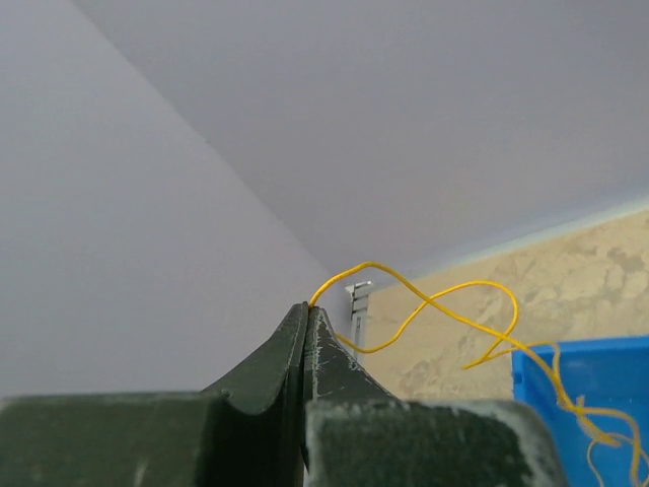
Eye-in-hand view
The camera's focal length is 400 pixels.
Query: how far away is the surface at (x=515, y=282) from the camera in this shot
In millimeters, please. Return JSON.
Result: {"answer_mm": 586}
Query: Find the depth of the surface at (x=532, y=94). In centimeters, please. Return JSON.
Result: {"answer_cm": 49.4}
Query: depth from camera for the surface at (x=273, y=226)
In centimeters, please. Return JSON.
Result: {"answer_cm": 68.8}
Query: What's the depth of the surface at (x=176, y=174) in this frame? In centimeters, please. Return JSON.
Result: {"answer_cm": 54.6}
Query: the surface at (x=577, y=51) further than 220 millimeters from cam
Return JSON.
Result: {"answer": true}
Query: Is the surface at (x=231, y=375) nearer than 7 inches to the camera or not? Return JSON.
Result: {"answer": true}
